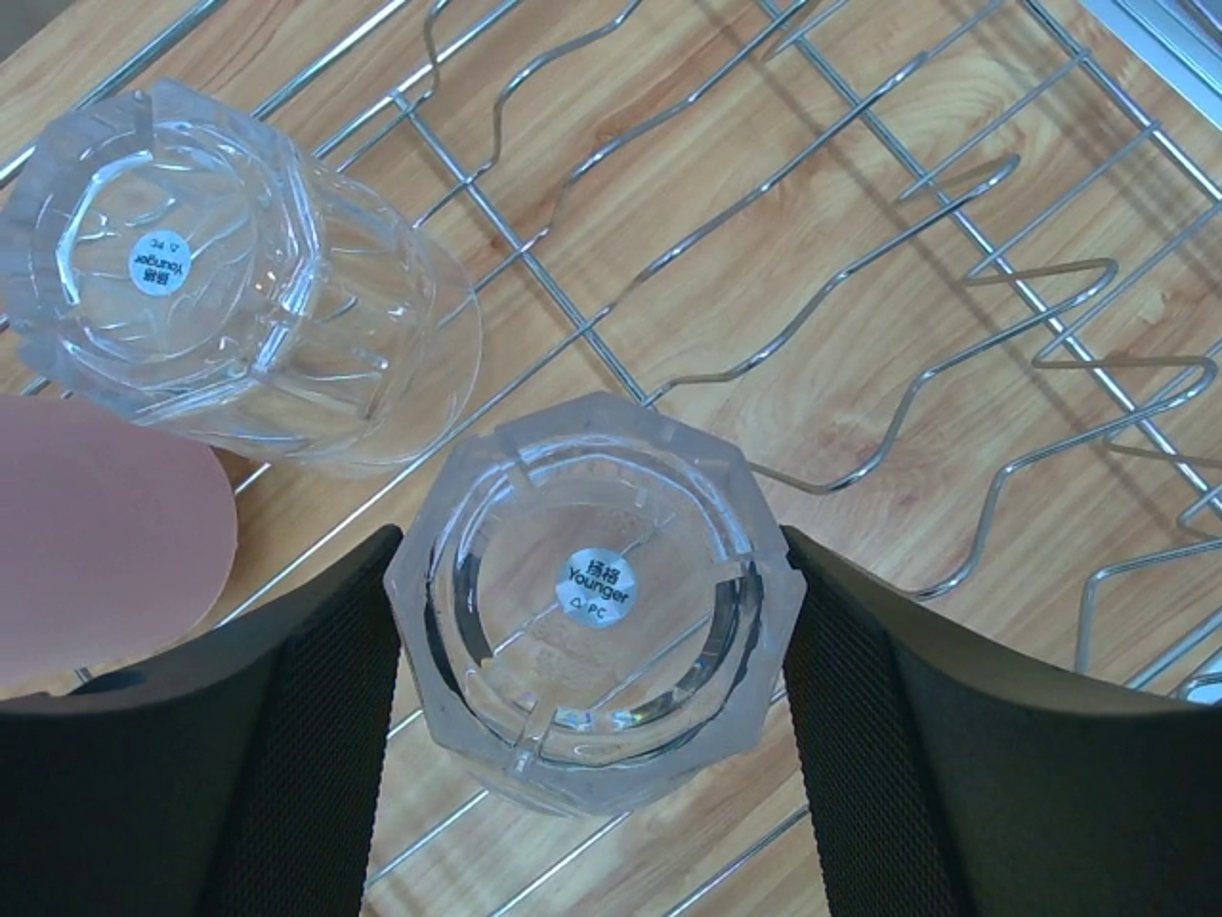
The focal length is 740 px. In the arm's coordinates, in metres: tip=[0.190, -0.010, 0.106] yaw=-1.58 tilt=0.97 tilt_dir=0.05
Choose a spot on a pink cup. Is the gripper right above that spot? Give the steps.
Pink cup: at (94, 553)
Going straight down, the gripper lands at: (597, 556)
Error right in the picture ≈ -0.124 m
Error up in the picture ≈ 0.000 m
Picture right, in the arm's axes = (cos(yaw), sin(yaw)) = (cos(-1.58), sin(-1.58)) = (-0.009, -1.000)
Picture up, in the arm's axes = (-sin(yaw), cos(yaw)) = (1.000, -0.009)
Move = error right · picture right + error up · picture up = -0.124 · (-0.009, -1.000) + 0.000 · (1.000, -0.009) = (0.001, 0.124) m
Goal = tip + move = (0.190, -0.010) + (0.001, 0.124) = (0.191, 0.114) m
Length of the move = √(0.001² + 0.124²) = 0.124 m
Lined up (within 0.02 m)? 0.124 ≥ 0.02, so no
